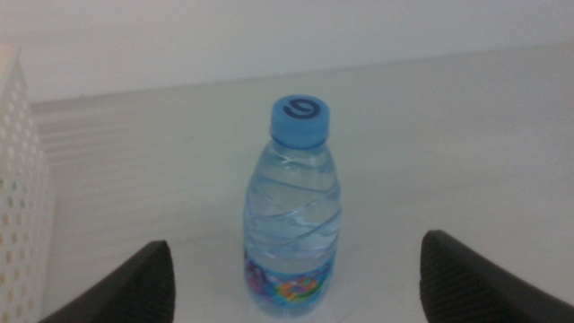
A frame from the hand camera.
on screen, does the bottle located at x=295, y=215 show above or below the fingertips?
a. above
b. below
a. above
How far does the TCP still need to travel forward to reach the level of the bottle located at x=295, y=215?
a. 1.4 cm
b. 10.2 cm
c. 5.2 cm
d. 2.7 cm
b. 10.2 cm
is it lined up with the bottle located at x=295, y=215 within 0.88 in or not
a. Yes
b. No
b. No
